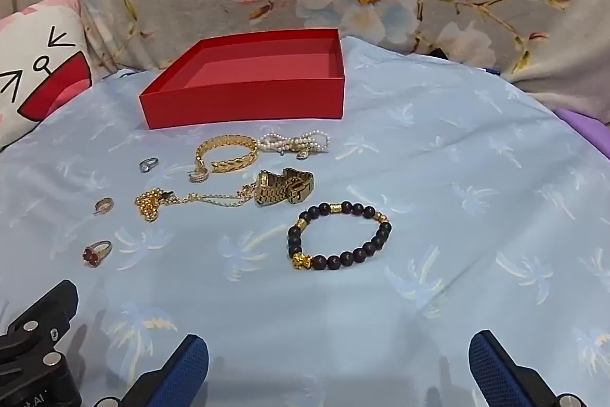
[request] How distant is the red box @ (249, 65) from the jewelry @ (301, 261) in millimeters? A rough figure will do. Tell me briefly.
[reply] My estimate is 420 millimeters.
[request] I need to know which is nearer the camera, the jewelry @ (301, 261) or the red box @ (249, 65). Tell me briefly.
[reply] The jewelry is closest.
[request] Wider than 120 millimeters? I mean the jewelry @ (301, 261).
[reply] no
